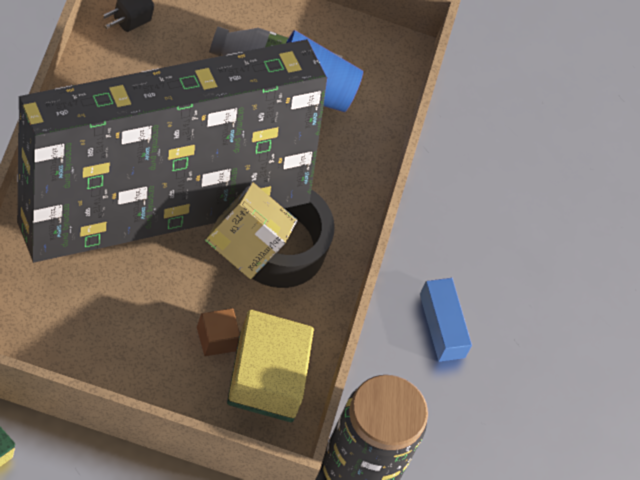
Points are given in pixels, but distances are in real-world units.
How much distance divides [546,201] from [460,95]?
6.15 inches

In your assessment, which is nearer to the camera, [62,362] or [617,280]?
[62,362]

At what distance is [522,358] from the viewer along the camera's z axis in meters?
2.655

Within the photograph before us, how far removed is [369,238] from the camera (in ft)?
8.814

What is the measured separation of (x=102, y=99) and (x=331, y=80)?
0.315m

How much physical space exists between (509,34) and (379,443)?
628 millimetres

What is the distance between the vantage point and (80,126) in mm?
2410

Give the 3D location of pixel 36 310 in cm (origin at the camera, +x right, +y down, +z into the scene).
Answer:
(-28.8, 7.2, 257.0)

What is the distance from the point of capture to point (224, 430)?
2.465 m

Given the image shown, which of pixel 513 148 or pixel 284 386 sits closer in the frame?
pixel 284 386

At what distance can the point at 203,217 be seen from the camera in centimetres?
258.0

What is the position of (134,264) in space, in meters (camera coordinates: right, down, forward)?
(-0.192, 0.025, 2.617)

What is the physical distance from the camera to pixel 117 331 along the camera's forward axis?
257.6 cm

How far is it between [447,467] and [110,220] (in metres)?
0.425

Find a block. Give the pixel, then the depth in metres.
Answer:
[218, 332], 2.559 metres

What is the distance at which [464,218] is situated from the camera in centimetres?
272.5

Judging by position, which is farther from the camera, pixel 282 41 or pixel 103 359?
pixel 282 41

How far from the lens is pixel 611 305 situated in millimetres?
2707
